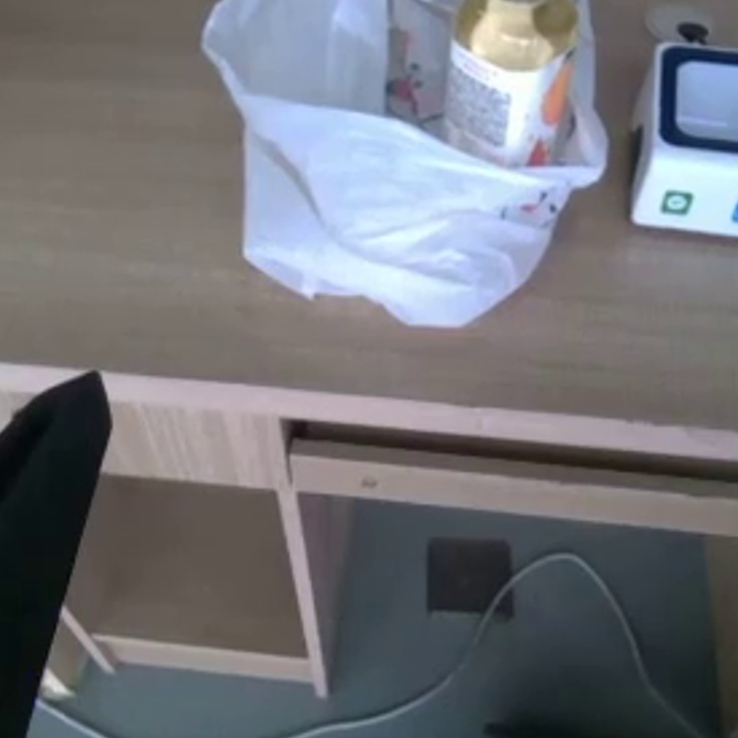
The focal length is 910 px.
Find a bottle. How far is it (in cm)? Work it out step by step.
Location: (516, 20)
Opposite edges: (452, 40), (569, 55)
Span in pixels = sqrt((569 - 452)^2 + (55 - 40)^2) = 118 px
Physical span ≈ 6.2 cm
Depth = focal length * physical span / span in pixels = 910 * 6.2 / 118 = 47.8 cm
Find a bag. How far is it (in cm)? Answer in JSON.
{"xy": [393, 221], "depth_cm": 48.1}
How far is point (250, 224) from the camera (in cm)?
51.6
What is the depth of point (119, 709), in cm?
108.8
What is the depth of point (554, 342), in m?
0.521
